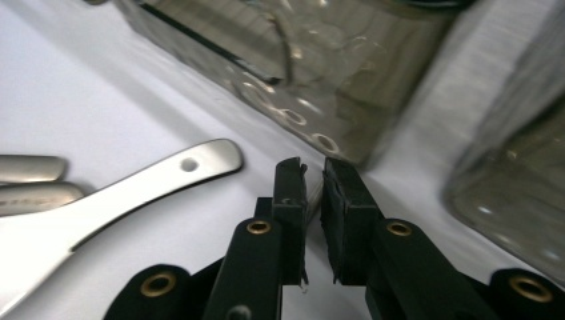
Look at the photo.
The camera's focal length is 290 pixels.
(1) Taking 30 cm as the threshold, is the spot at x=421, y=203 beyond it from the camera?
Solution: Nope.
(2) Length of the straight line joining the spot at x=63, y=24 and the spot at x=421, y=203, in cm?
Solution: 20.9
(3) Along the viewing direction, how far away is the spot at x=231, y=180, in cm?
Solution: 11.8
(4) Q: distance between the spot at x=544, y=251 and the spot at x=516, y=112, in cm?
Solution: 6.1
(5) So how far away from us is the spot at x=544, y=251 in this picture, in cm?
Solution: 8.6
